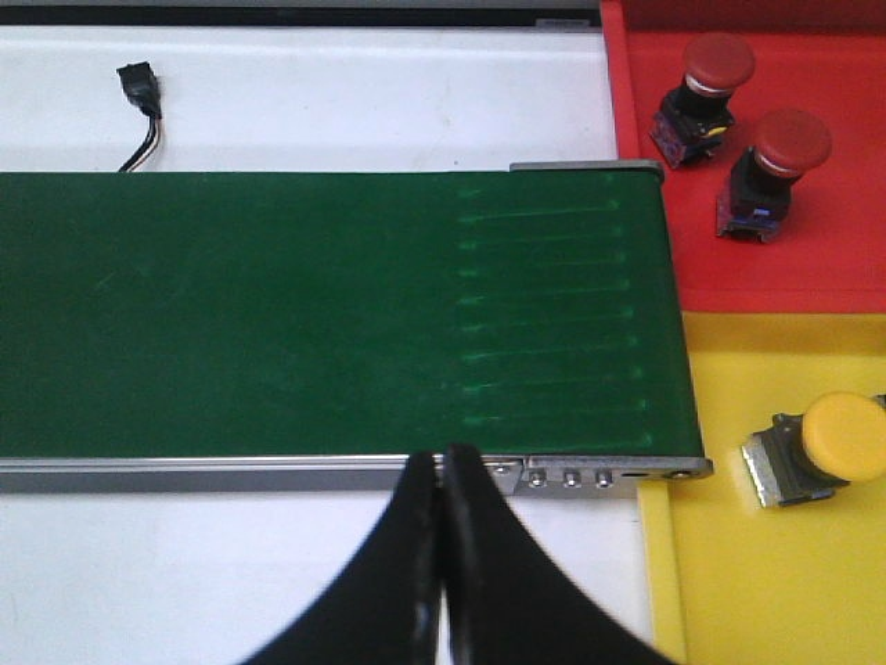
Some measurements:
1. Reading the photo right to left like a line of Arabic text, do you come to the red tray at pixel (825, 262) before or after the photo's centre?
before
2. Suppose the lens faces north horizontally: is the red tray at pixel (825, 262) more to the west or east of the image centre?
east
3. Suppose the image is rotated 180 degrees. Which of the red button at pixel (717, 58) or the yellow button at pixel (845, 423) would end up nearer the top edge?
the yellow button
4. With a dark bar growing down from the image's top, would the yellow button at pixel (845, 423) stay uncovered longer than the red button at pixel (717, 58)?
yes
